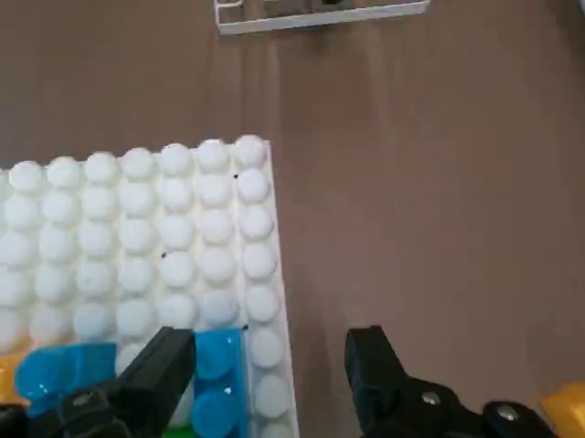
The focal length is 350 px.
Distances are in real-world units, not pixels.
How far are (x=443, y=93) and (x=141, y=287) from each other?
32.8 cm

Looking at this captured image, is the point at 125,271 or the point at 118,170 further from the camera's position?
the point at 118,170

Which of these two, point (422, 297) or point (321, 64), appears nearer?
point (422, 297)

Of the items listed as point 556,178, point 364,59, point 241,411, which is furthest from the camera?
point 364,59

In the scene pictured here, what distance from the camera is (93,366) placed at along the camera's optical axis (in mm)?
228

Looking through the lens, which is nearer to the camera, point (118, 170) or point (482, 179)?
point (118, 170)

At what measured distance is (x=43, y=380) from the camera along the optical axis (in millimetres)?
201

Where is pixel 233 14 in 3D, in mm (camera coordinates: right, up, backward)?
(-66, 225, -378)

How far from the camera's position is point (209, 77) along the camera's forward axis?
35.9cm

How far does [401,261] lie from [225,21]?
0.308m

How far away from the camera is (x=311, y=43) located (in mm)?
369

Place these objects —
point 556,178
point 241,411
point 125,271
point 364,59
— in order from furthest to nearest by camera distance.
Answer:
point 364,59 → point 556,178 → point 125,271 → point 241,411

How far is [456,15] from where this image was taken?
37.6cm

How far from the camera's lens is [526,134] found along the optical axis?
1.095 ft

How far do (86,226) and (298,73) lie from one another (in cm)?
24.4

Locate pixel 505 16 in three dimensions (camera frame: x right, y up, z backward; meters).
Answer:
(0.224, 0.220, -0.374)

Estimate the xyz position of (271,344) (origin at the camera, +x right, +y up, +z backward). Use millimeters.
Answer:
(-17, -86, -249)

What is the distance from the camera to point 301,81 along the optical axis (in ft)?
1.167

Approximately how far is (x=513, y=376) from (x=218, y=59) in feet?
1.290

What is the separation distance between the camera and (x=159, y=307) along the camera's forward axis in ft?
0.864

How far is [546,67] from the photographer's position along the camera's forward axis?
0.355 m

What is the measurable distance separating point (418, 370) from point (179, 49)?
38.1cm

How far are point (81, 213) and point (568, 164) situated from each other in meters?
0.432
